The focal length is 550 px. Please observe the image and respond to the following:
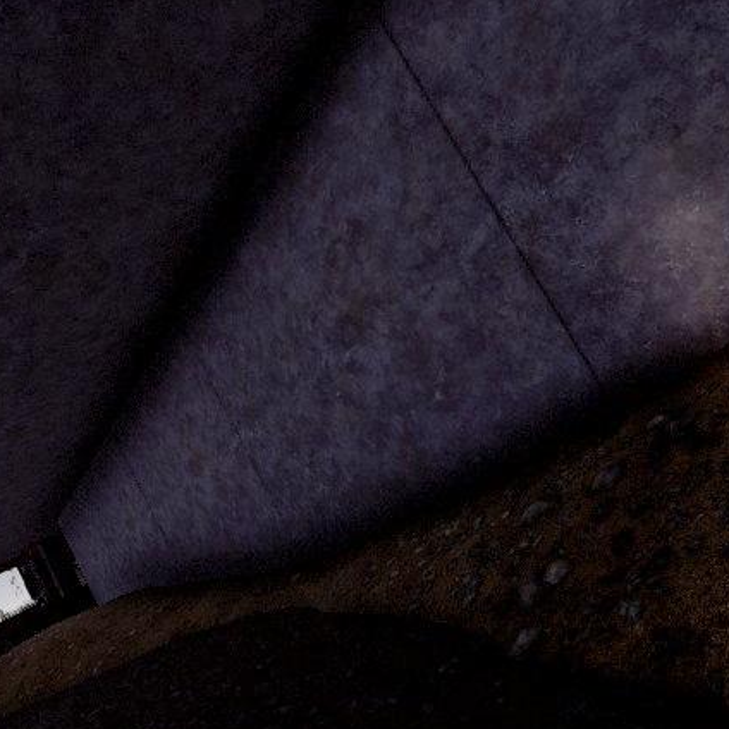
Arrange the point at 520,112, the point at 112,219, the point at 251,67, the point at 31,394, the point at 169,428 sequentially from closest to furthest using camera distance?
the point at 520,112 < the point at 251,67 < the point at 112,219 < the point at 31,394 < the point at 169,428

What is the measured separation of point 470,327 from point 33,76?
288cm

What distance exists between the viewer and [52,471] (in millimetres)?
9907

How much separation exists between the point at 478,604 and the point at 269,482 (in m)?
3.84

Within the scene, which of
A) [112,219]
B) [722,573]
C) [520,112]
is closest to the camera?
[722,573]

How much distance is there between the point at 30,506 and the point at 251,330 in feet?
31.1

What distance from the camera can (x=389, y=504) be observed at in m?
4.82

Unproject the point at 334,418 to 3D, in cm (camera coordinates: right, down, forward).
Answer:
(-30, 52, 502)

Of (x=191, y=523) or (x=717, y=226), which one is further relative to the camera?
(x=191, y=523)

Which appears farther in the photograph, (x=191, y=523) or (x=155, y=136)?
(x=191, y=523)

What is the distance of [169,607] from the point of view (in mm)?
7989

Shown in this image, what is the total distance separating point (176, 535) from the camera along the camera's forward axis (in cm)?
864

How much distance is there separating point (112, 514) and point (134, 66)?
9919 mm

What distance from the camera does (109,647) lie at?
7.68 m

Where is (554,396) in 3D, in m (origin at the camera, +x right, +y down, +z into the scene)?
(1.15, 0.22, 3.53)

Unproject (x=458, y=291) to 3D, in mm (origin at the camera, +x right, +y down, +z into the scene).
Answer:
(596, -462, 3802)

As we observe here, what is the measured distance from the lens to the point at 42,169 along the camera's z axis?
11.3 ft

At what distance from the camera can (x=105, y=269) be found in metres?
4.81

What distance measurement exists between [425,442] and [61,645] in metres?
8.67

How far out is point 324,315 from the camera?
15.6ft

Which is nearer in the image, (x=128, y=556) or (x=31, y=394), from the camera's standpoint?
(x=31, y=394)

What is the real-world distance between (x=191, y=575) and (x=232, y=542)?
6.91ft

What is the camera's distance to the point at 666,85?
280 centimetres
